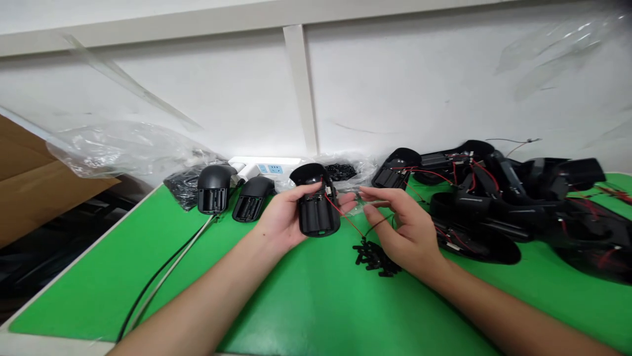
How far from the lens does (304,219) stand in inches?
8.30

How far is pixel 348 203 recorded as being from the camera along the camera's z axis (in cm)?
22.2

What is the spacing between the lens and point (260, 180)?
0.356 metres

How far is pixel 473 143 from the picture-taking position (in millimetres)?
330

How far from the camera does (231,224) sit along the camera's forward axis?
0.326 meters

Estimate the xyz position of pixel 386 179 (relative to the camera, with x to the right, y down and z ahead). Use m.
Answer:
(0.134, 0.003, 0.311)

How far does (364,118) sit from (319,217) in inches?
10.30

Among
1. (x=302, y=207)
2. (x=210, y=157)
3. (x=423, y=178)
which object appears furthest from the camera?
(x=210, y=157)

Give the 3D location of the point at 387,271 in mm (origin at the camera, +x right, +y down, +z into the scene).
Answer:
(102, 185, 233)

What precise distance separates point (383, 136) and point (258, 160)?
0.997ft

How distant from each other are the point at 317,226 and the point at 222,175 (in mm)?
247

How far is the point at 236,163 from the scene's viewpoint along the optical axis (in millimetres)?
385

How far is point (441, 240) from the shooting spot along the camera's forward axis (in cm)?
24.6

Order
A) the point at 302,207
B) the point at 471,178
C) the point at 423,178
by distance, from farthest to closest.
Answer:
the point at 423,178 > the point at 471,178 > the point at 302,207

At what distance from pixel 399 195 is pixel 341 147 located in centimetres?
21.8

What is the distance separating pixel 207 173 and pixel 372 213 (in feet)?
1.068

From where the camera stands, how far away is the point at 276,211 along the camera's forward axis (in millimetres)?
201

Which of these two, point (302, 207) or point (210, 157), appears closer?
point (302, 207)

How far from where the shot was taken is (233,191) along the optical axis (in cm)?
34.3

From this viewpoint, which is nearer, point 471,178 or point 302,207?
point 302,207

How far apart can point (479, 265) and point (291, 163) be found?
15.79 inches

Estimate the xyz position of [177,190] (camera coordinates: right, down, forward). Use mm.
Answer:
(-306, 36, 333)
